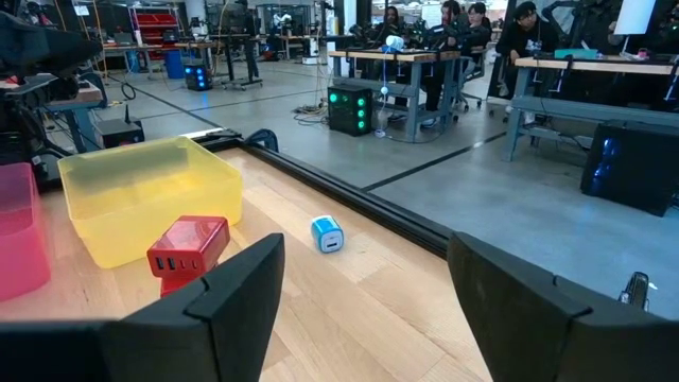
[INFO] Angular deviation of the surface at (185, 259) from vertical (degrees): 11
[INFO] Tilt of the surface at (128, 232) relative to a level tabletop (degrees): 85
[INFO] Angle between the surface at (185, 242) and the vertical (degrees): 87
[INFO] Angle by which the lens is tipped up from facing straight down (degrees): 63
